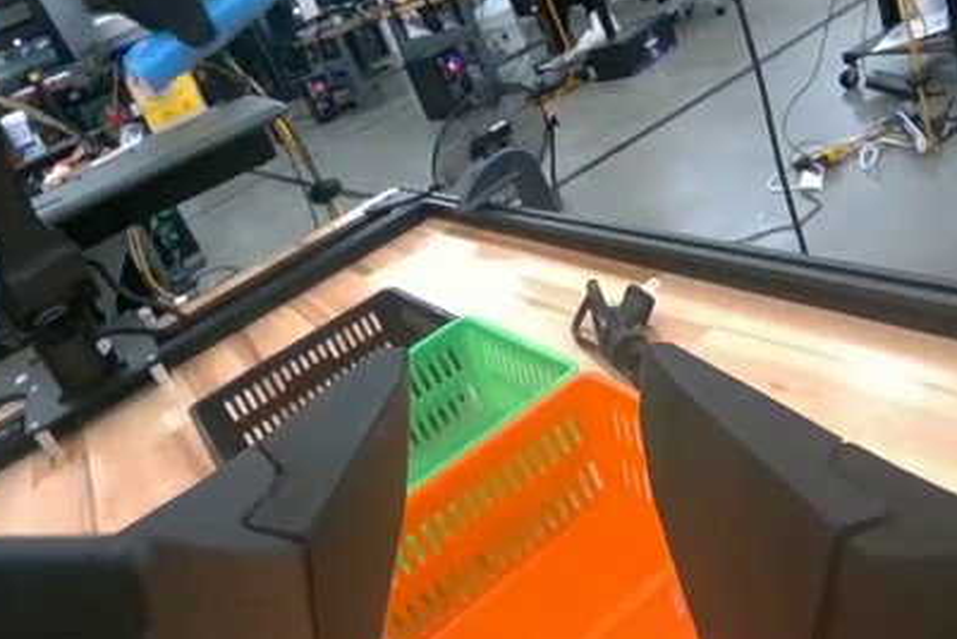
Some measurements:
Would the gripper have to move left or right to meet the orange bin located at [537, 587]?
Right.
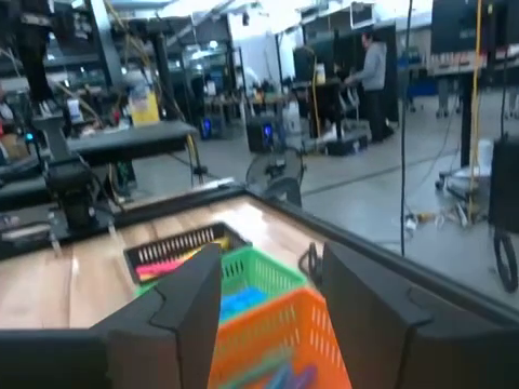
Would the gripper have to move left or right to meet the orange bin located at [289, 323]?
Right.
